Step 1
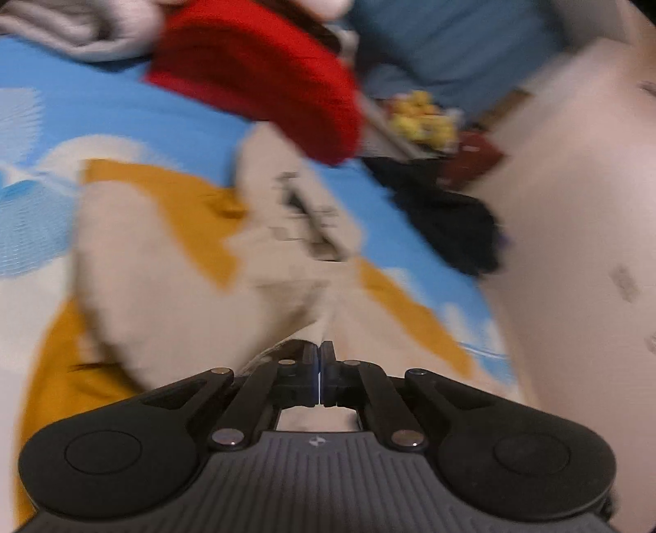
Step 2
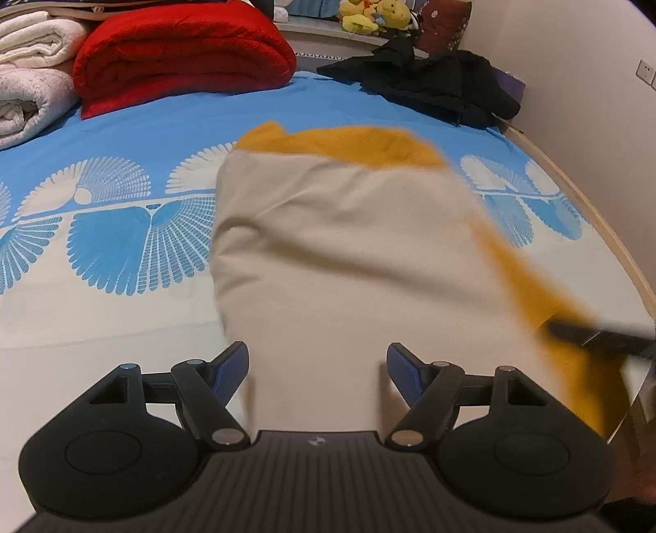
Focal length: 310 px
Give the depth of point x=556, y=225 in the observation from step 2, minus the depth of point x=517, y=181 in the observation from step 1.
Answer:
-0.90 metres
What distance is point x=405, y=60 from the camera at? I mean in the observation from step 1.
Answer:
0.70 metres
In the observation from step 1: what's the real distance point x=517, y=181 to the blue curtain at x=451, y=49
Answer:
0.98 metres
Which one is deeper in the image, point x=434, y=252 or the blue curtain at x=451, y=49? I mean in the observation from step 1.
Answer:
the blue curtain at x=451, y=49
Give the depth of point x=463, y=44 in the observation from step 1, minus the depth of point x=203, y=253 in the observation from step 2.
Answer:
1.08 metres
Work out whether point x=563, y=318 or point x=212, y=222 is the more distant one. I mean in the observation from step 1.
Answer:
point x=563, y=318
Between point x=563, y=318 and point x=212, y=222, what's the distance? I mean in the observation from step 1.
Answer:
1.52 metres
